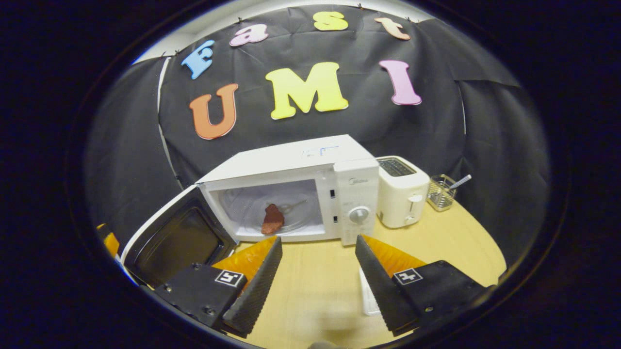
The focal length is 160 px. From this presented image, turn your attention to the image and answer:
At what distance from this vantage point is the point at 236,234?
39.4cm

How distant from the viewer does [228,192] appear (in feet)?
1.453

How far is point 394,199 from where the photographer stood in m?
0.355

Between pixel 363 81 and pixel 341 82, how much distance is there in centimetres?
10.8

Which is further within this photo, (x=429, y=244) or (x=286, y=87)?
(x=286, y=87)

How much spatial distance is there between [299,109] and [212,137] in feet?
1.612

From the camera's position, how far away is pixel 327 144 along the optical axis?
424mm

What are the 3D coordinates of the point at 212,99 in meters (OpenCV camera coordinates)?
(-0.543, -0.485, 0.594)

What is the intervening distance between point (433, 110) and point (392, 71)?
1.039 ft

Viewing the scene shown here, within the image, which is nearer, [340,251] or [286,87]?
[340,251]

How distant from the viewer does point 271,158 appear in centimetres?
37.6

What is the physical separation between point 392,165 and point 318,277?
417 mm

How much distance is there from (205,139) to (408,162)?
0.960 meters

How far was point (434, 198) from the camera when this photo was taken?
1.321 ft

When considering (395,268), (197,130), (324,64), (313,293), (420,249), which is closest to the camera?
(395,268)

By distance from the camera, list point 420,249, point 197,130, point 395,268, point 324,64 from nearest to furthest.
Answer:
point 395,268 → point 420,249 → point 324,64 → point 197,130

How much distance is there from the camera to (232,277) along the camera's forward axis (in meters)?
0.063

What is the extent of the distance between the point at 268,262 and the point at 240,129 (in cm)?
75.4

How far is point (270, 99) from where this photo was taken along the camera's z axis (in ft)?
2.062

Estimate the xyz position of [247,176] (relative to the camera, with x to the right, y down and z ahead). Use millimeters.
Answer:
(-135, -6, 300)

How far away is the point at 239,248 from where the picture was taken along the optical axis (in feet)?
1.298

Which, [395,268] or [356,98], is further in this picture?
[356,98]

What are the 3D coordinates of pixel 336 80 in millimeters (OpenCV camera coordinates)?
(110, -521, 581)
